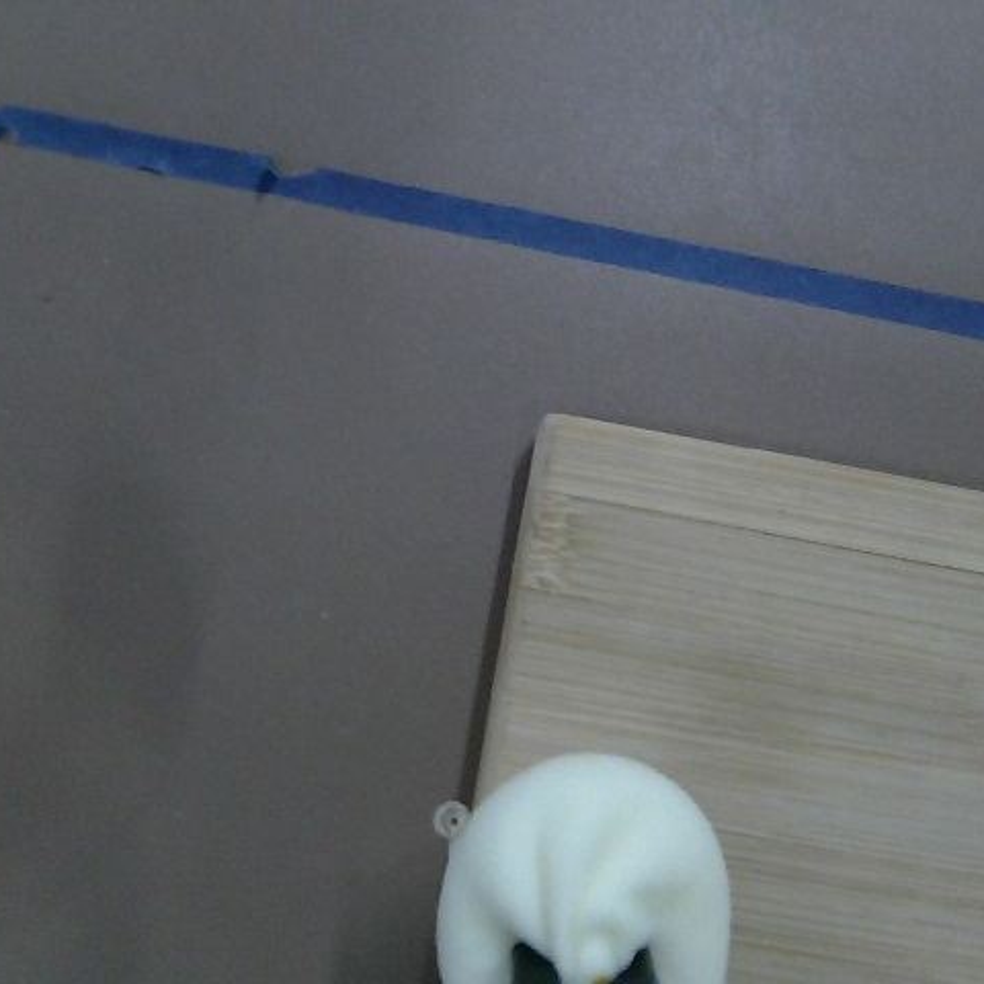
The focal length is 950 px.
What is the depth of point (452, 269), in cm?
24.2
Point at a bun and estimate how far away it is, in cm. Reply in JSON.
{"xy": [585, 872], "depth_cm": 15.6}
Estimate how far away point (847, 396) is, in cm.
24.4
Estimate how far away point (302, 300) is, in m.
0.24
